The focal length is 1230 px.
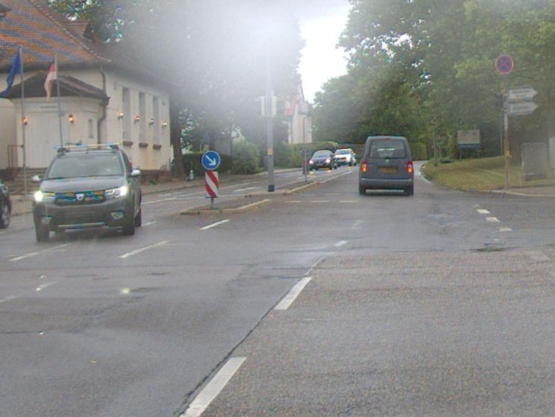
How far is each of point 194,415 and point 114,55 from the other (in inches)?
2388

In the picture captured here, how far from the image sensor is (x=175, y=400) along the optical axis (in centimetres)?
804

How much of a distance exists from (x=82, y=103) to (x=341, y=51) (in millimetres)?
16288

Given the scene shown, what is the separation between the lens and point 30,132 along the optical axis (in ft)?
178

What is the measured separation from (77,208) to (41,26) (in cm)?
3949

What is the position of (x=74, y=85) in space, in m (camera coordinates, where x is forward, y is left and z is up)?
(56.55, 8.93, 5.21)

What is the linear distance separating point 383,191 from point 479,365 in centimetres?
3079

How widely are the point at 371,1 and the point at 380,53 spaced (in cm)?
252

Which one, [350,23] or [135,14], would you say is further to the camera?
[135,14]

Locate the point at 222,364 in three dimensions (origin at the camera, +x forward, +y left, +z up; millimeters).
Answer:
(9518, 402, -1114)

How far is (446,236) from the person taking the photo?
22.3 meters

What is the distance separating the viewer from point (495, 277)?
14.7 m

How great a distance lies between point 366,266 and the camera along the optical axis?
16.9 m

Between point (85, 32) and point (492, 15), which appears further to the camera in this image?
point (85, 32)

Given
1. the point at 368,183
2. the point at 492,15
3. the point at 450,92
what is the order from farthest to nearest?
1. the point at 450,92
2. the point at 492,15
3. the point at 368,183

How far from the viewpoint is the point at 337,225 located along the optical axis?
26.4 meters

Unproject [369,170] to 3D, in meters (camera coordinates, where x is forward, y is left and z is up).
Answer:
(38.69, -2.87, 1.11)

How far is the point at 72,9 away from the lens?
7371 cm

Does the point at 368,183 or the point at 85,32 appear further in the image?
the point at 85,32

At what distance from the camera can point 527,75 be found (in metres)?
48.2

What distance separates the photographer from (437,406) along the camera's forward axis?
748cm

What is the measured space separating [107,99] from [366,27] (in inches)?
543

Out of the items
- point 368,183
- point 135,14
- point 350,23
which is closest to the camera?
point 368,183
